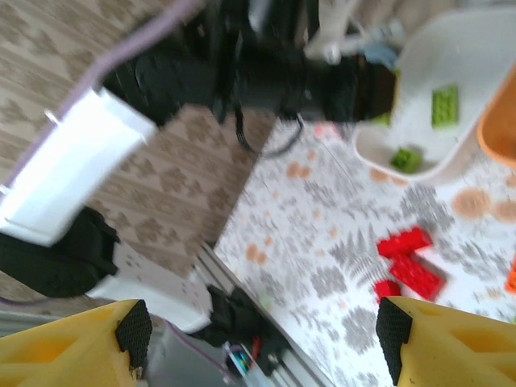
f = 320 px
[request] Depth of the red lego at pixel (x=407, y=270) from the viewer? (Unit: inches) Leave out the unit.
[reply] 16.0
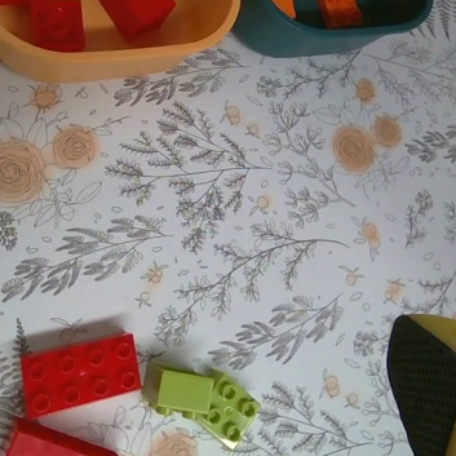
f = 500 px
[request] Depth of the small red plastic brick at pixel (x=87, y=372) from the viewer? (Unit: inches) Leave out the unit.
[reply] 10.9
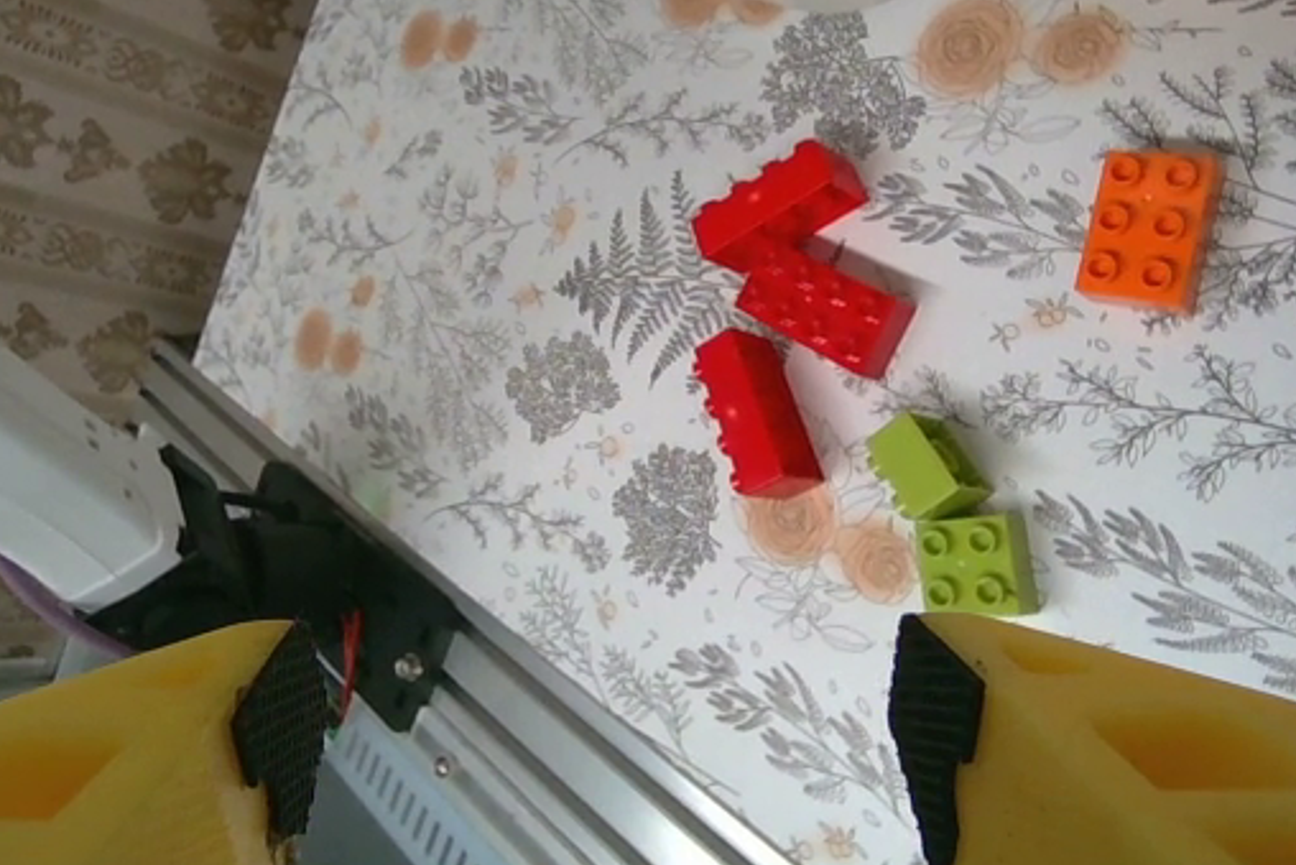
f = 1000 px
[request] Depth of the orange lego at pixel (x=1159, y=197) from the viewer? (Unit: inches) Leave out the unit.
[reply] 12.2
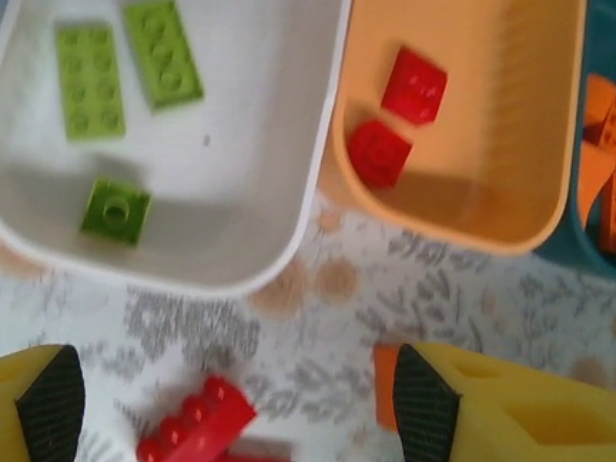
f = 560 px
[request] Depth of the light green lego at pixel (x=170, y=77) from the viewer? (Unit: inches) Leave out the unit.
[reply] 12.6
